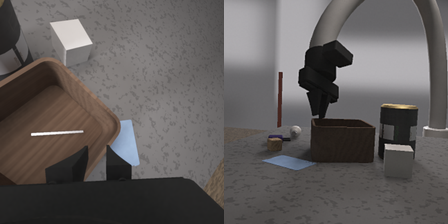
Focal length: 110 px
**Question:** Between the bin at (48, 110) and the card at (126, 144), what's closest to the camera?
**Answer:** Closer: the bin

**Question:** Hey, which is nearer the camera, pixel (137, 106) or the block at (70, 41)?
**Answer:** Should be the block at (70, 41).

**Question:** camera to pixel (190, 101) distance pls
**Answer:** That's 31.4 cm.

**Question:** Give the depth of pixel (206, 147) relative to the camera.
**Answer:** Depth: 30.1 cm.

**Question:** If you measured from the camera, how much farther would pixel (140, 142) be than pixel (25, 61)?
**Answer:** Around 8.8 cm, I think.

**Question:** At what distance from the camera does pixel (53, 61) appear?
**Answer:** Roughly 12.6 cm from the viewpoint.

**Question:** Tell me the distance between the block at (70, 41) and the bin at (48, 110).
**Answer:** Roughly 10.5 cm in a straight line.

